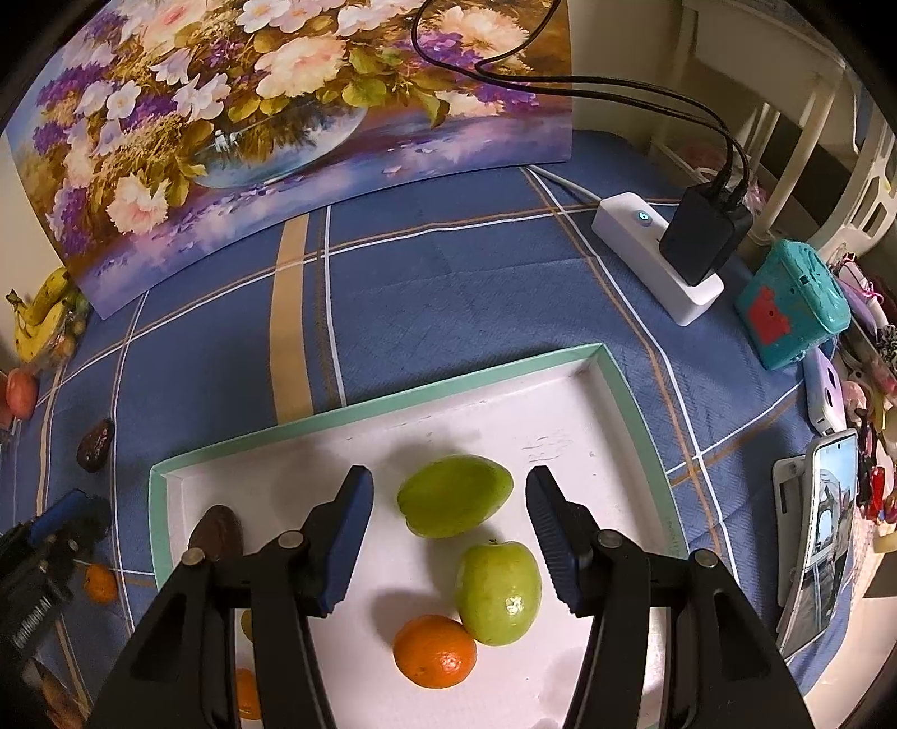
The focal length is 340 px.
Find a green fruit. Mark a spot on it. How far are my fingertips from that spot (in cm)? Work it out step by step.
Where the fingertips would meet: pixel (449, 479), depth: about 12.9 cm
Green fruit: pixel (456, 496), depth: about 14.4 cm
Ahead = object depth - fingertip depth = 14.4 - 12.9 = 1.5 cm
Right of the fingertips: about 0.3 cm
Down from the fingertips: about 1.2 cm
Straight-line distance = sqrt(ahead^2 + right^2 + down^2) = sqrt(1.5^2 + 0.3^2 + 1.2^2) = 1.9 cm
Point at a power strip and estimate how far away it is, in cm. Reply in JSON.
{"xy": [657, 264], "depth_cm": 20.4}
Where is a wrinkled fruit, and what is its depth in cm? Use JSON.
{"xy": [215, 532], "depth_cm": 14.6}
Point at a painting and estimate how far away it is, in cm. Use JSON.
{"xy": [281, 111], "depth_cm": 19.5}
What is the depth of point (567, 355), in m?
0.177
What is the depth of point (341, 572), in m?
0.071
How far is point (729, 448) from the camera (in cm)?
16.9
